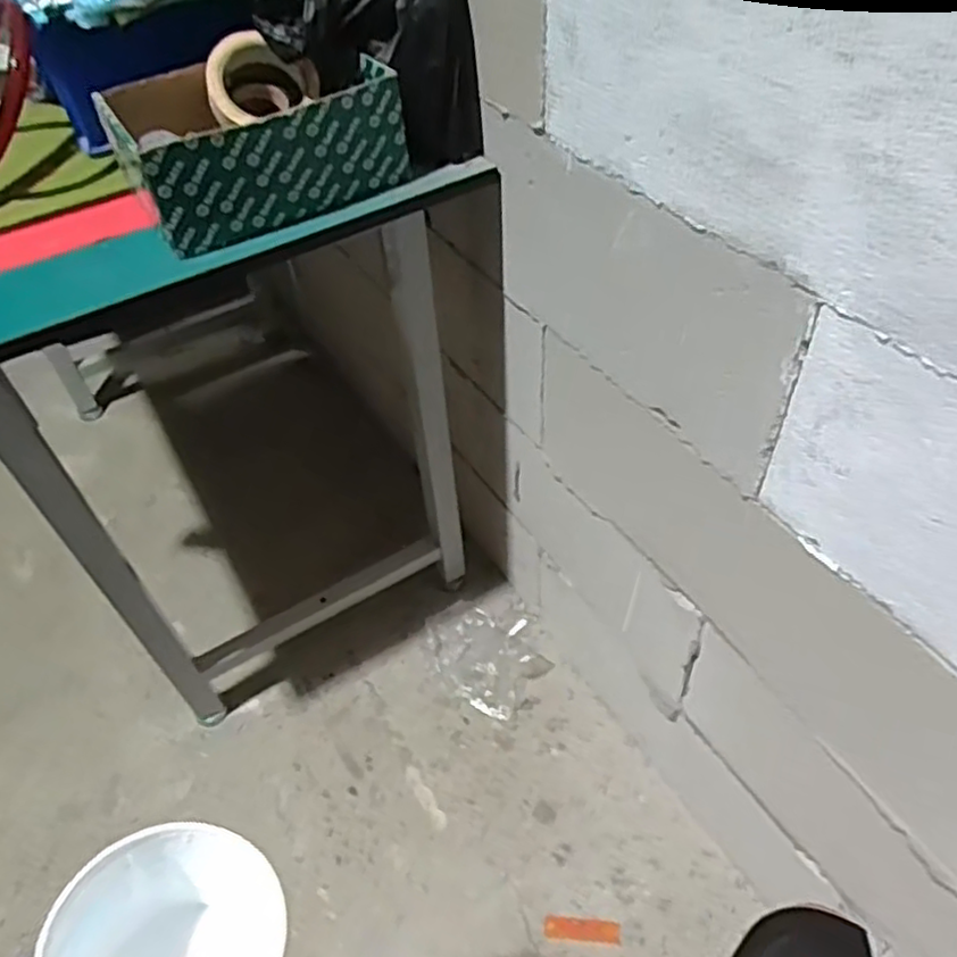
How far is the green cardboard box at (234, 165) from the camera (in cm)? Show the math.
Edges: (127, 177), (401, 102)
Real span ≈ 27.1 cm
Span in pixels = √((401 - 127)² + (177 - 102)²) = 284 px
Focal length ≈ 770 px
Distance = focal length × real span / span in pixels = 770 × 27.1 / 284 = 73.5 cm
